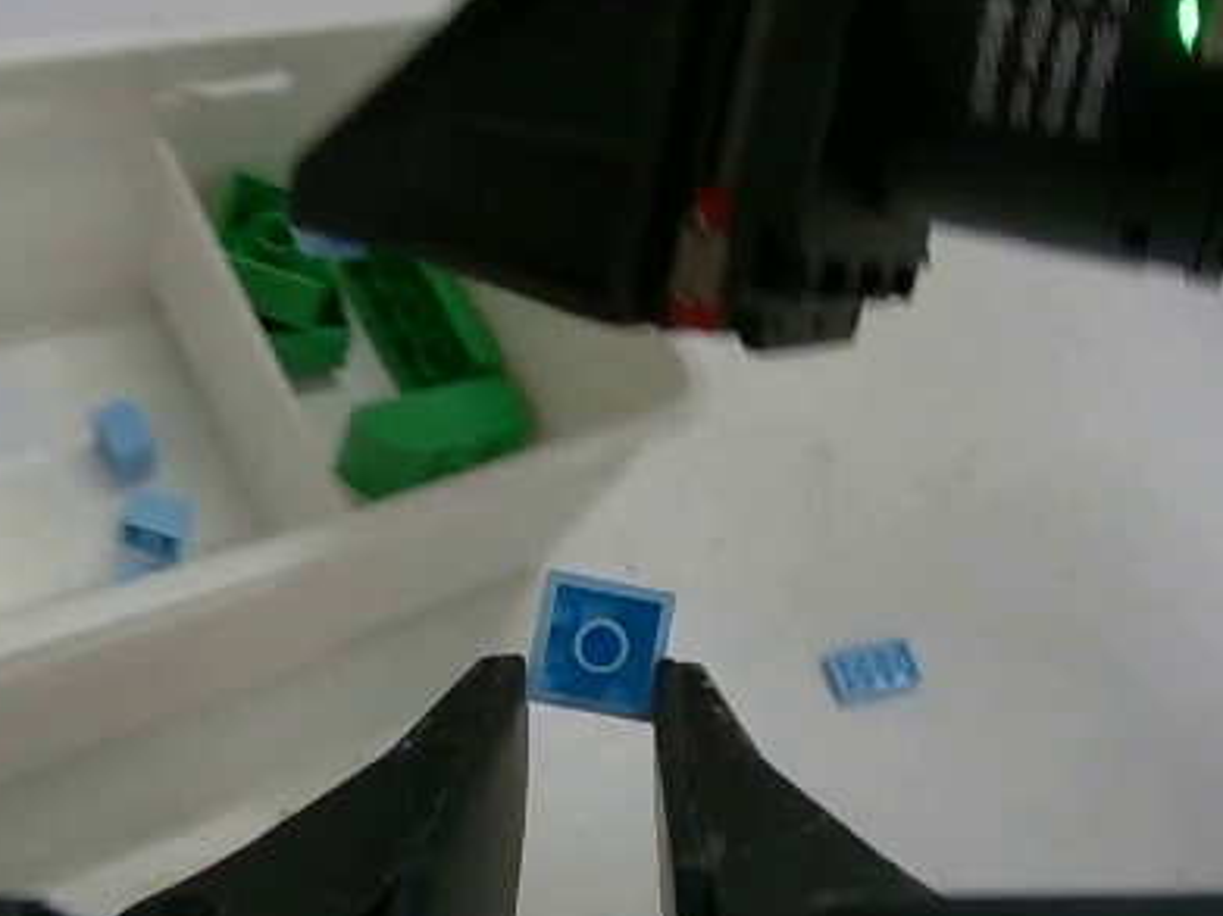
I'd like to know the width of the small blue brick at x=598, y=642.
roughly 1.6 centimetres
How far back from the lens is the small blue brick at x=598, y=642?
roughly 15.4 centimetres
